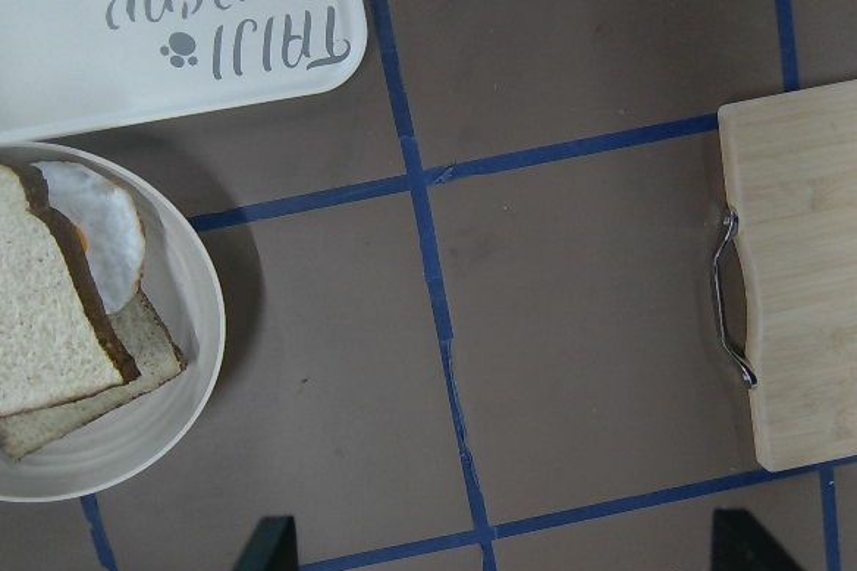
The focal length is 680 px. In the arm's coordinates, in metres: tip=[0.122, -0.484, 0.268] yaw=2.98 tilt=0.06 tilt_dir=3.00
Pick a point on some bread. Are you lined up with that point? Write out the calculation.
Bread: pixel (50, 348)
Going straight down, the gripper lands at: (444, 326)
Gap right in the image ≈ -0.210 m
Gap up in the image ≈ 0.007 m (as if seen from straight overhead; perspective puts the point's pixel below the landing spot)
Image right, in the arm's axes = (cos(yaw), sin(yaw)) = (cos(2.98), sin(2.98)) = (-0.987, 0.161)
Image up, in the arm's axes = (-sin(yaw), cos(yaw)) = (-0.161, -0.987)
Move = gap right × image right + gap up × image up = -0.210 × (-0.987, 0.161) + 0.007 × (-0.161, -0.987) = (0.206, -0.041) m
Target = tip + move = (0.122, -0.484) + (0.206, -0.041) = (0.328, -0.525) m
Length of the move = √(0.206² + (-0.041)²) = 0.210 m
Lined up (within 0.02 m)? 0.210 ≥ 0.02, so no
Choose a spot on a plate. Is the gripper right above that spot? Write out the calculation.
Plate: pixel (101, 454)
Going straight down, the gripper lands at: (444, 326)
Gap right in the image ≈ -0.210 m
Gap up in the image ≈ -0.068 m
Image right, in the arm's axes = (cos(yaw), sin(yaw)) = (cos(2.98), sin(2.98)) = (-0.987, 0.161)
Image up, in the arm's axes = (-sin(yaw), cos(yaw)) = (-0.161, -0.987)
Move = gap right × image right + gap up × image up = -0.210 × (-0.987, 0.161) + (-0.068) × (-0.161, -0.987) = (0.218, 0.033) m
Target = tip + move = (0.122, -0.484) + (0.218, 0.033) = (0.340, -0.451) m
Length of the move = √(0.218² + 0.033²) = 0.220 m
Lined up (within 0.02 m)? 0.220 ≥ 0.02, so no
